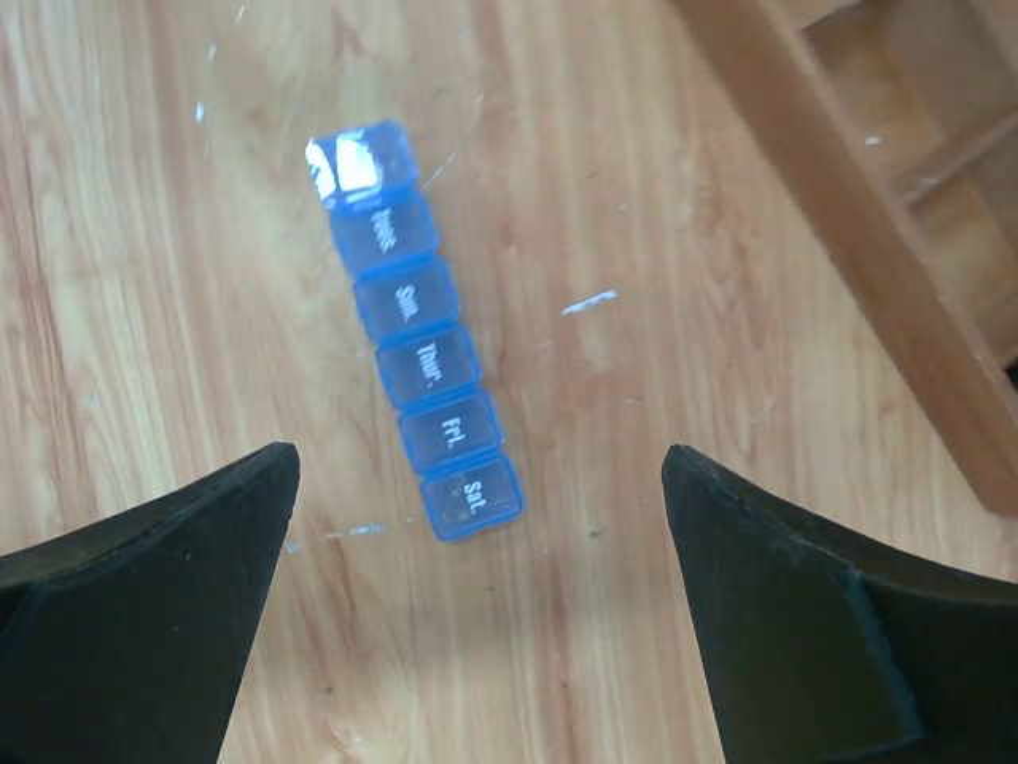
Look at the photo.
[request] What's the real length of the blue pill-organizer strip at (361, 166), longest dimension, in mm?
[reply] 170 mm
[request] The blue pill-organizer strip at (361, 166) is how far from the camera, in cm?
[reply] 24.7 cm
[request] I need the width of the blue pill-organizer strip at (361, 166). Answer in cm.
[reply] 3.7 cm
